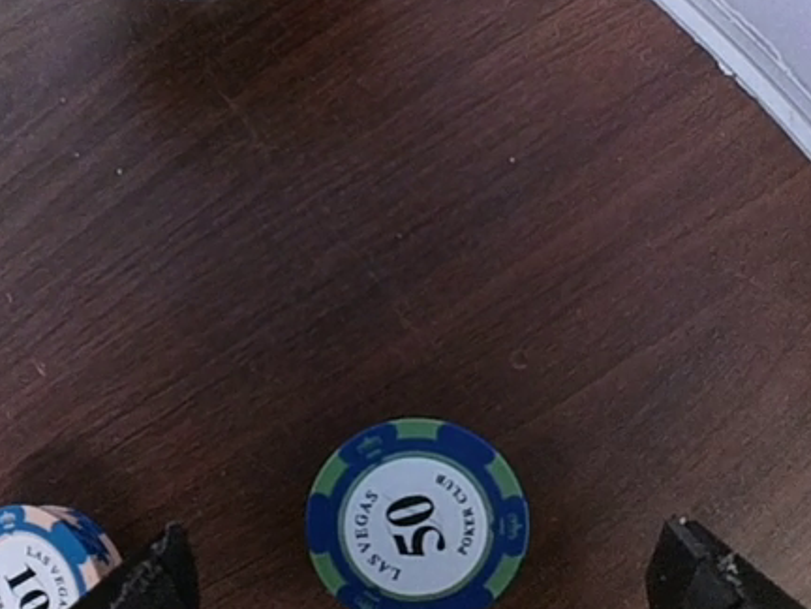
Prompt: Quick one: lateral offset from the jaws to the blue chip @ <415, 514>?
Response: left: 0.002 m

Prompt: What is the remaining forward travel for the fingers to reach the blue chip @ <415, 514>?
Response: 0.014 m

